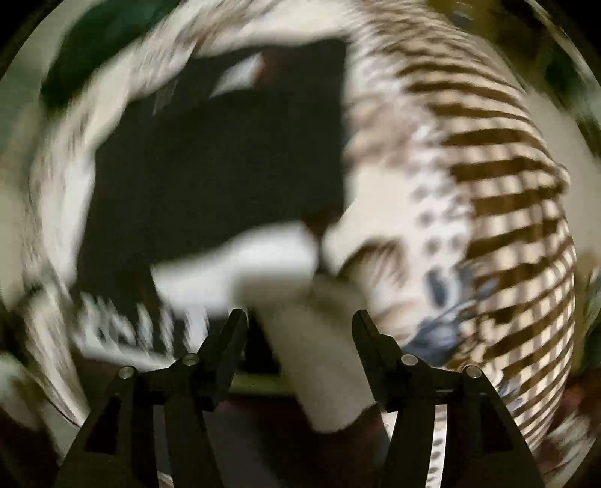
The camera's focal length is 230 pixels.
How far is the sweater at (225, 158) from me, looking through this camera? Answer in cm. 19.2 centimeters
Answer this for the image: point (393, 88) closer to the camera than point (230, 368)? no
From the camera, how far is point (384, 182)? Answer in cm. 17.3 centimeters
